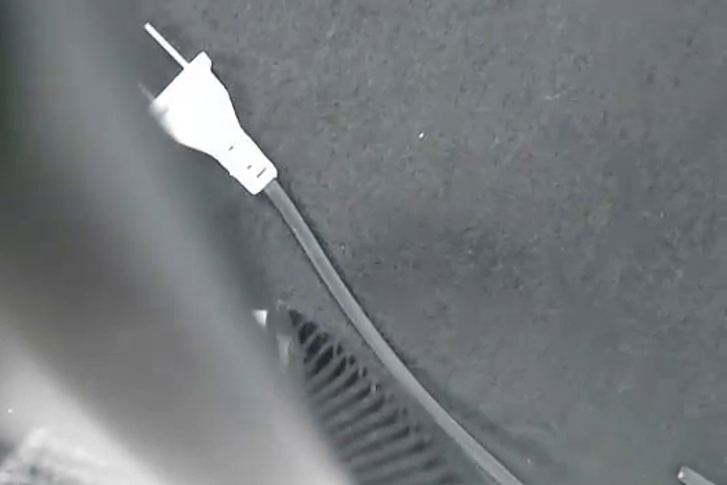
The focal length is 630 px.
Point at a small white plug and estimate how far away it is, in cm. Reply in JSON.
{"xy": [194, 109], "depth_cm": 17.6}
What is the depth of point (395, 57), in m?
0.176
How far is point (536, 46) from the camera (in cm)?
17.7
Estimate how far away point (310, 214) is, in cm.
18.3
